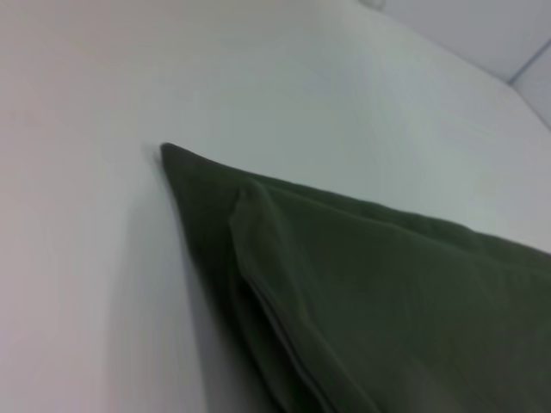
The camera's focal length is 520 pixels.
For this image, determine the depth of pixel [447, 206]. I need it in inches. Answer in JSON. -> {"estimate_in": 19.9}
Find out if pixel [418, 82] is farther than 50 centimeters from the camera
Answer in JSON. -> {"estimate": true}
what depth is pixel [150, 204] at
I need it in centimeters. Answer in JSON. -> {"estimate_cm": 29.0}
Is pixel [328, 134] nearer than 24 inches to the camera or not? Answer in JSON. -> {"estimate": true}
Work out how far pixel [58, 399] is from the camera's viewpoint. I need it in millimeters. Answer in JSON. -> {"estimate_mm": 195}
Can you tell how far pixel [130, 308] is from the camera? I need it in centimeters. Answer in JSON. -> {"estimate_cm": 23.8}
